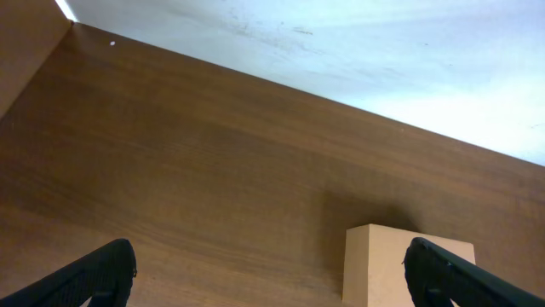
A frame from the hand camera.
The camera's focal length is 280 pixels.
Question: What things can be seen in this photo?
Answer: A tan boxy object, a brown wood-like surface, a pale shiny area along the top, and two dark gripper fingers are in view.

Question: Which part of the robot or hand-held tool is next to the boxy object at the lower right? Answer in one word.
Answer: Gripper

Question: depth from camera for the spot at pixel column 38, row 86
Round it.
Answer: ~23 inches

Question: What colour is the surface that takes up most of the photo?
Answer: The surface is brown.

